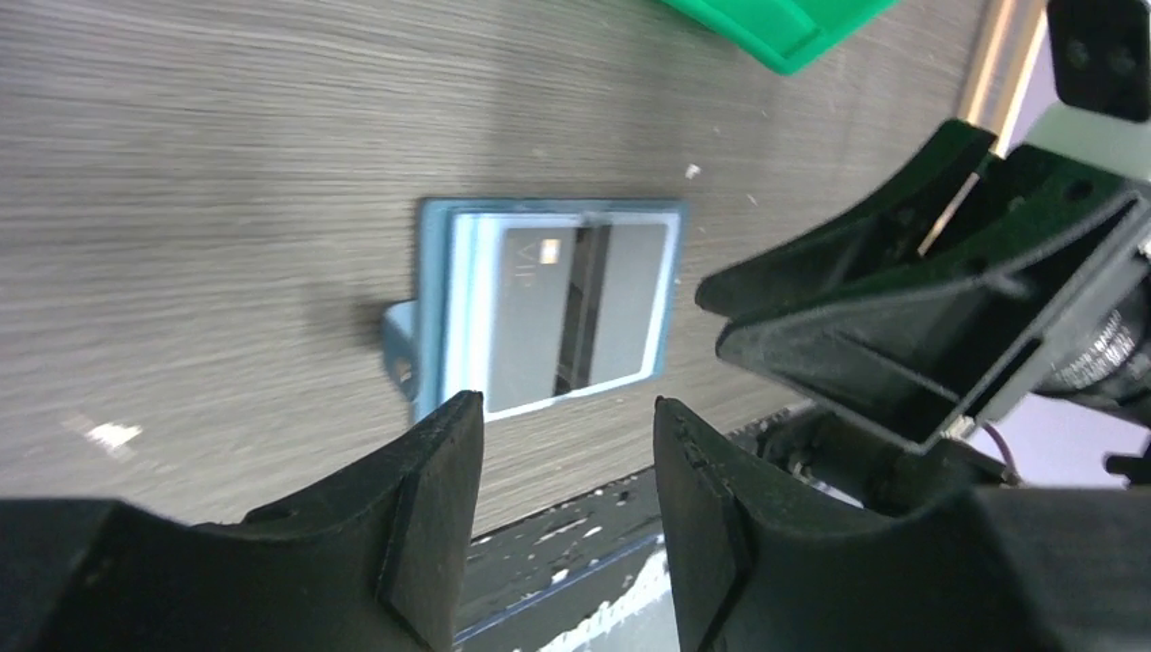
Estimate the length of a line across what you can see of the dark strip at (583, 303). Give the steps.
True size ≈ 8.5 cm
Edge pixels: (571, 391), (595, 224)
Size in the image = √((595 − 571)² + (391 − 224)²) = 169 px
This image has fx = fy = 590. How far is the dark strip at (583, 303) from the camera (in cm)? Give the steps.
Depth = focal length × true size / size in the image = 590 × 8.5 / 169 = 29.7 cm
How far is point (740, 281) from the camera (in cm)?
23.3
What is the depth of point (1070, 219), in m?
0.166
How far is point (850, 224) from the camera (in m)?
0.224
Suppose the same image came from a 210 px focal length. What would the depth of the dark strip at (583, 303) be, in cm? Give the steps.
Depth = focal length × true size / size in the image = 210 × 8.5 / 169 = 10.6 cm
